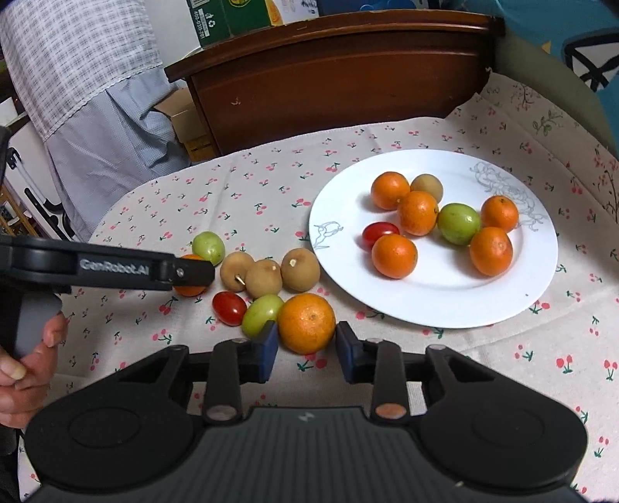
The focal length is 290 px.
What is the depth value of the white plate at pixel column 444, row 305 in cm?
Its depth is about 15.7 centimetres.
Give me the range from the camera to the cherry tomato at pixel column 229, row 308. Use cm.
I'd estimate 18.8 centimetres.
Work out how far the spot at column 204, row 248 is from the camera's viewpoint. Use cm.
Approximately 22.9 centimetres.
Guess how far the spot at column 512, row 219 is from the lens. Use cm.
17.1 centimetres from the camera.
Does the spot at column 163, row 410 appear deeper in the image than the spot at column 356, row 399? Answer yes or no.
No
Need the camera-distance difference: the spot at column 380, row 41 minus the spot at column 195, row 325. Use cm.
It's 8.9 centimetres farther away.
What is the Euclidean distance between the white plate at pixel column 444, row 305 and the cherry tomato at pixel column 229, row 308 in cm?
Looks like 13.8 centimetres.
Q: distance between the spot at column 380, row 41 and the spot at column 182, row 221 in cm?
Just about 34.0 centimetres.
